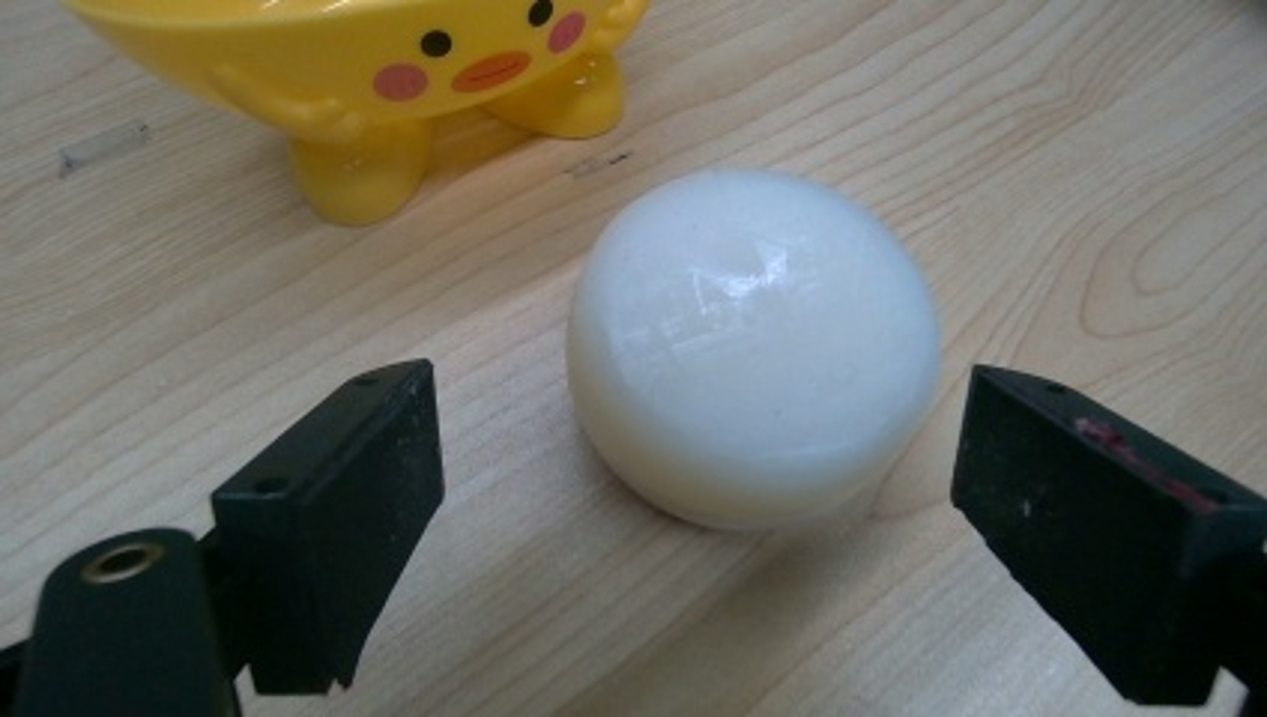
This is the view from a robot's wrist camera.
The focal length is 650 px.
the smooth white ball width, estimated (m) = 0.062
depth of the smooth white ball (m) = 0.104
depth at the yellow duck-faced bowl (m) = 0.116
